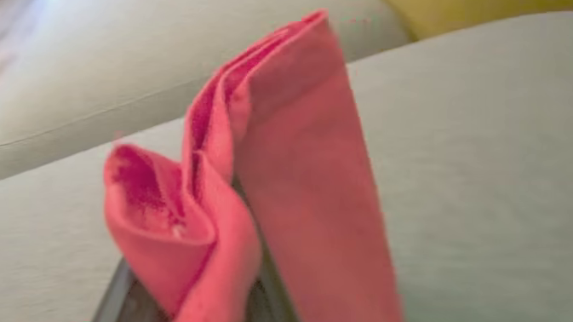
Question: Pixel [1, 56] is it farther from camera than pixel [403, 202]?
A: No B: Yes
Answer: B

Question: Which one's nearer, pixel [25, 223] or pixel [490, 210]?
A: pixel [490, 210] B: pixel [25, 223]
Answer: A

Question: i need the depth for pixel [65, 248]
A: 45.9cm B: 23.1cm
Answer: B

Question: Let me know how far beyond pixel [65, 145] pixel [105, 16] sits along the viewing direction.
A: 35.2cm B: 24.4cm C: 16.9cm D: 50.8cm
Answer: C

Question: In the actual world, pixel [1, 56] is how far from pixel [65, 145]?
A: 172.5cm B: 81.6cm C: 38.6cm D: 18.3cm
Answer: A

Question: Measure how far pixel [403, 202] and pixel [490, 210] are from each other.
A: 7.9cm B: 1.7cm C: 0.8cm D: 3.7cm
Answer: D

